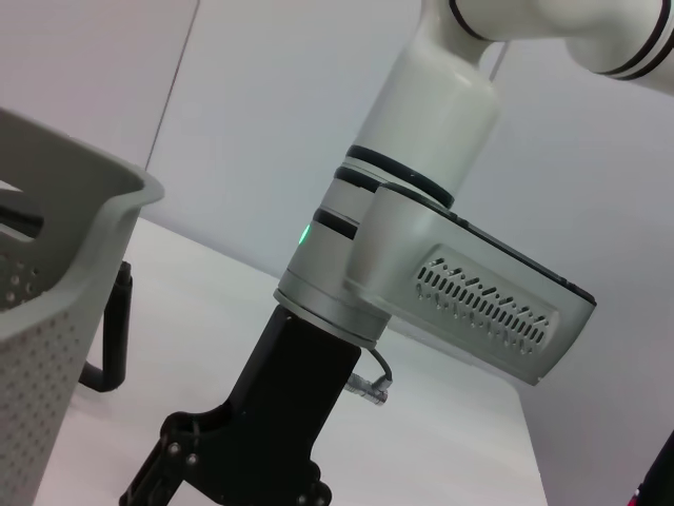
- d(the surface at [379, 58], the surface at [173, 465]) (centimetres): 61.8
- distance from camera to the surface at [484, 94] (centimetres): 32.7
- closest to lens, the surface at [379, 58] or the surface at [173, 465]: surface at [173, 465]
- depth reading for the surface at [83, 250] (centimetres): 25.9
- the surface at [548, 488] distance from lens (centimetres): 85.9
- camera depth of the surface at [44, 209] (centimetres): 34.3
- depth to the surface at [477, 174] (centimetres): 80.9
